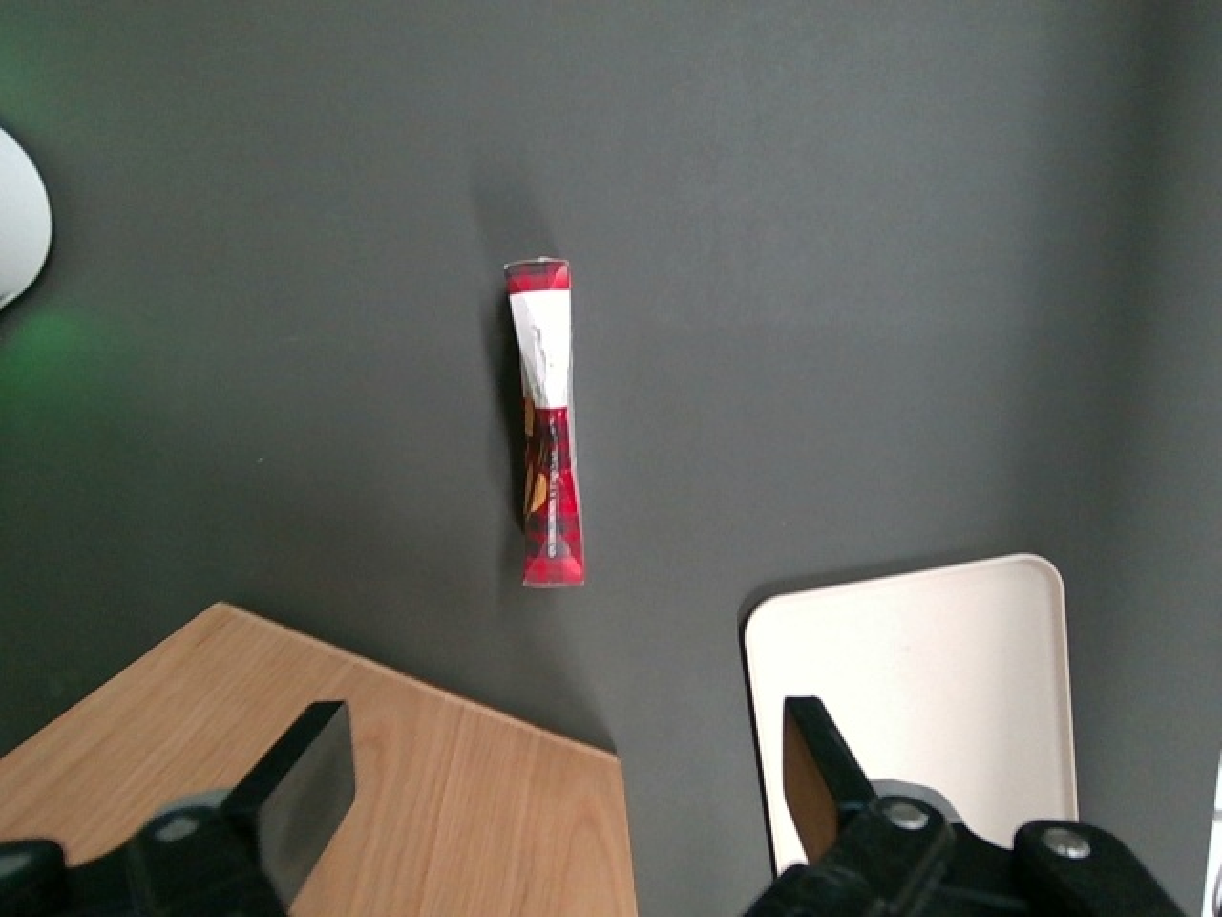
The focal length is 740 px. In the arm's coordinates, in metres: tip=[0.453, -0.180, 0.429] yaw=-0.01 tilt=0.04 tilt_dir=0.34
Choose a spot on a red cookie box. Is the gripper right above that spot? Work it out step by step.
Red cookie box: at (547, 444)
Going straight down, the gripper lands at: (578, 453)
Offset right in the picture ≈ -0.019 m
Offset up in the picture ≈ 0.020 m
Picture right, in the arm's axes = (cos(yaw), sin(yaw)) = (cos(-0.01), sin(-0.01)) = (1.000, -0.010)
Picture up, in the arm's axes = (-sin(yaw), cos(yaw)) = (0.010, 1.000)
Move = offset right × picture right + offset up × picture up = -0.019 × (1.000, -0.010) + 0.020 × (0.010, 1.000) = (-0.019, 0.020) m
Goal = tip + move = (0.453, -0.180) + (-0.019, 0.020) = (0.434, -0.160) m
Distance to move = √((-0.019)² + 0.020²) = 0.028 m
Lined up (within 0.02 m)? 0.028 ≥ 0.02, so no
